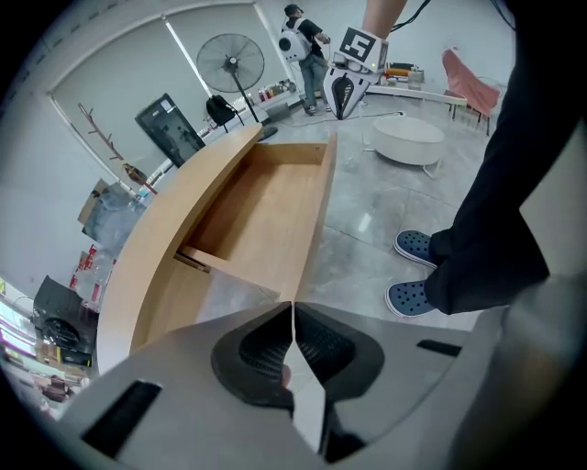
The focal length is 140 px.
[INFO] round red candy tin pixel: no round red candy tin in view
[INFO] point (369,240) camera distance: 53.8 centimetres
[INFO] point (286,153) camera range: 35.6 centimetres
